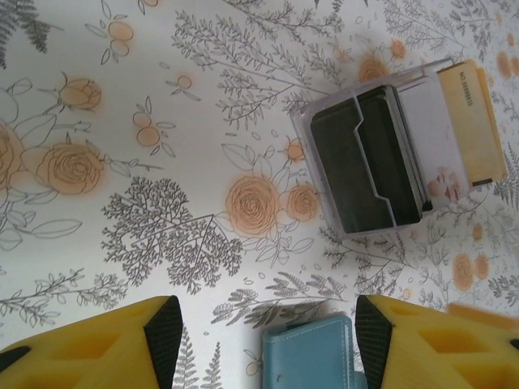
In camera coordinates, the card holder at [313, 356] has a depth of 20.4 cm.
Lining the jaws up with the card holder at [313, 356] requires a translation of 3.1 cm right and 11.2 cm down.
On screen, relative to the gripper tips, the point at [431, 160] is higher.
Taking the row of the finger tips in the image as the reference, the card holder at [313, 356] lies below it.
